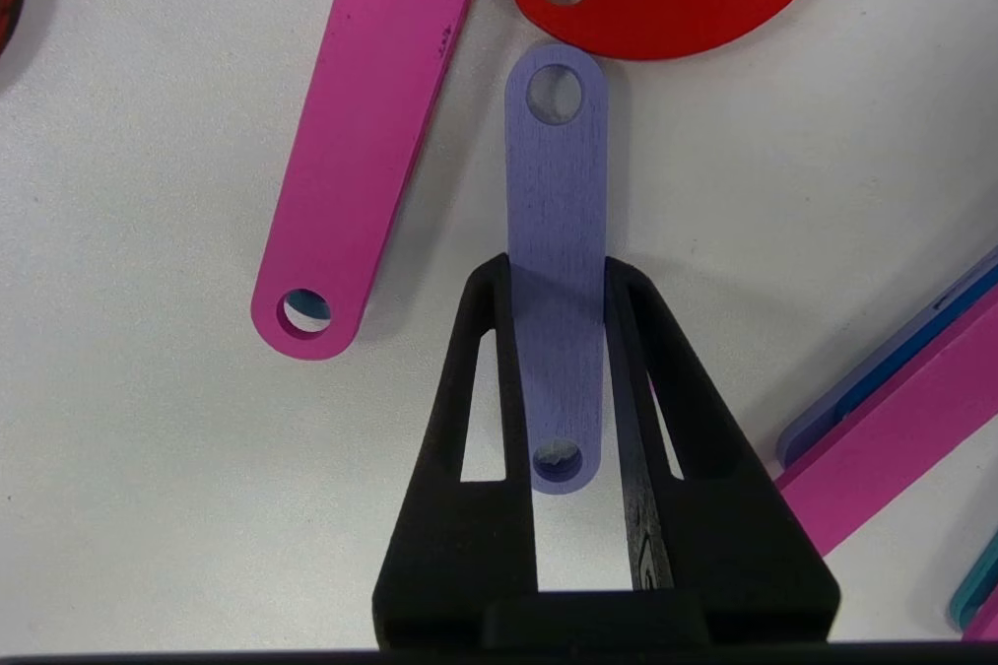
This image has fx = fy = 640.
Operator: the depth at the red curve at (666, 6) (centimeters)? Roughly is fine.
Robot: Roughly 11 centimeters from the viewpoint.
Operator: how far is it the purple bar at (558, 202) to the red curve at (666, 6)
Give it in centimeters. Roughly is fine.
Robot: About 4 centimeters, straight-line.
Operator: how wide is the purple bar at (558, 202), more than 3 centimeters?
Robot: no
